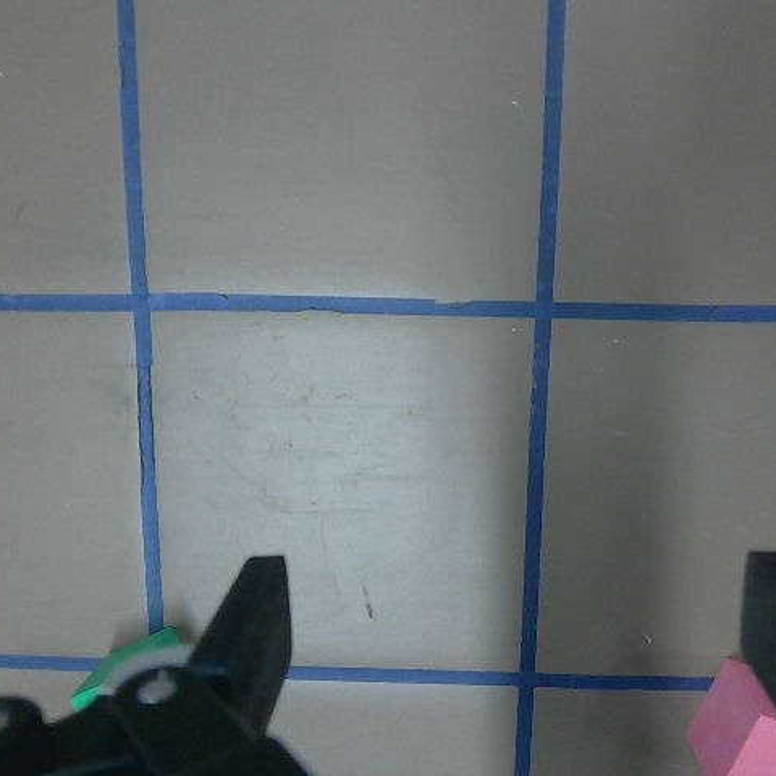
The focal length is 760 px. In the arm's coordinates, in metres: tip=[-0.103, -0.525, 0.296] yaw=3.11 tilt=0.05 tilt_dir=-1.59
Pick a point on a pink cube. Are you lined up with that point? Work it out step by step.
Pink cube: pixel (741, 736)
Going straight down, the gripper lands at: (491, 372)
Offset right in the image ~ 0.141 m
Offset up in the image ~ -0.206 m
Image right, in the arm's axes = (cos(yaw), sin(yaw)) = (cos(3.11), sin(3.11)) = (-1.000, 0.032)
Image up, in the arm's axes = (-sin(yaw), cos(yaw)) = (-0.032, -1.000)
Move = offset right * image right + offset up * image up = 0.141 * (-1.000, 0.032) + (-0.206) * (-0.032, -1.000) = (-0.134, 0.211) m
Target = tip + move = (-0.103, -0.525) + (-0.134, 0.211) = (-0.237, -0.314) m
Length of the move = sqrt((-0.134)**2 + 0.211**2) = 0.250 m
Lined up (within 0.02 m)? 0.250 >= 0.02, so no
